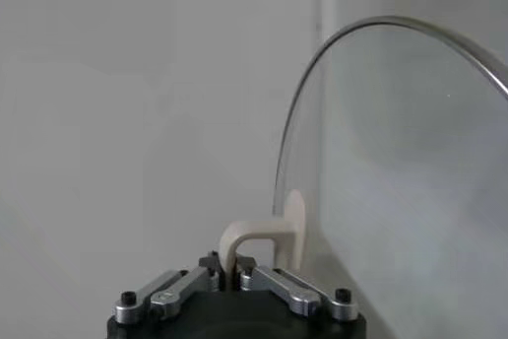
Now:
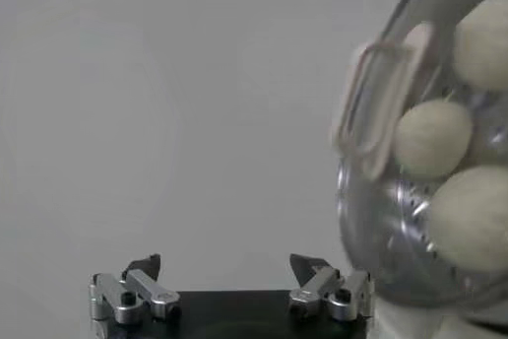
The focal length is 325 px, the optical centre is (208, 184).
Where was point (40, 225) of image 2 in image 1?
out of view
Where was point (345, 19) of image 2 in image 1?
out of view
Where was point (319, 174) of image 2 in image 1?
out of view
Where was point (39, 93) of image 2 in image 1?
out of view
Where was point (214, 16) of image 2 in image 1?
out of view
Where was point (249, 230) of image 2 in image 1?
[144, 45]
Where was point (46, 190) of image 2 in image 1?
out of view
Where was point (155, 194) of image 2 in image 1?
[28, 35]
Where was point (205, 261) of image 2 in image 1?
[110, 98]
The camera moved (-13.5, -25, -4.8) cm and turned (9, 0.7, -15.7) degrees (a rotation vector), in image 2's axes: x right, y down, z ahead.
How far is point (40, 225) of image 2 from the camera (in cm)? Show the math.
Same point in image 1: out of view, so can't triangulate
Depth by eye ≈ 62.5 cm
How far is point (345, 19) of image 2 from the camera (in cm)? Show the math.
Same point in image 1: out of view, so can't triangulate
Depth by eye ≈ 54.7 cm
